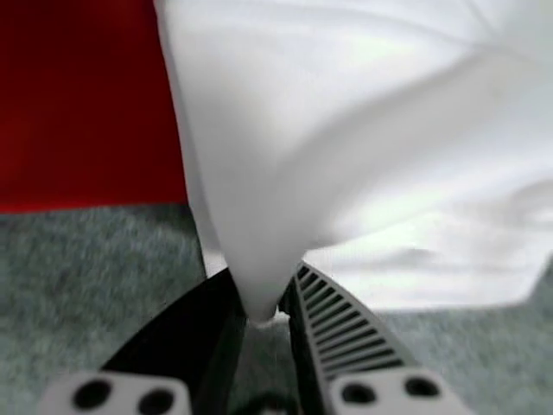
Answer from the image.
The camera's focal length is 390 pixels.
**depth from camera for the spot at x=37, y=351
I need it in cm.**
15.4

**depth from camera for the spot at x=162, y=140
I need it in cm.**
10.8

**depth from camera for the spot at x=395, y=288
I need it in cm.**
15.4

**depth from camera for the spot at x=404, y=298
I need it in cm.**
15.4

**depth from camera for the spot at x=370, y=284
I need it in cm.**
15.2

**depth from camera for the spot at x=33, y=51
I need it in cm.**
9.5

